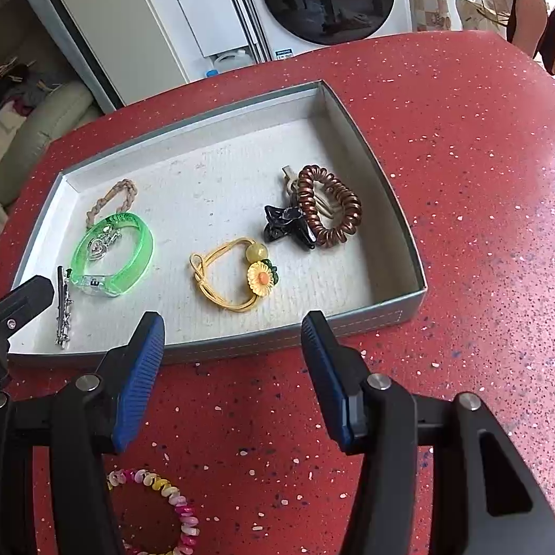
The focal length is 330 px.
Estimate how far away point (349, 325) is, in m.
0.14
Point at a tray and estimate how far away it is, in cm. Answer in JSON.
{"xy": [206, 176], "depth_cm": 27.5}
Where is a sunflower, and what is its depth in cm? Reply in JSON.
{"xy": [261, 274], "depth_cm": 18.2}
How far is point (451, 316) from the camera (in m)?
0.14
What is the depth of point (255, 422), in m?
0.15
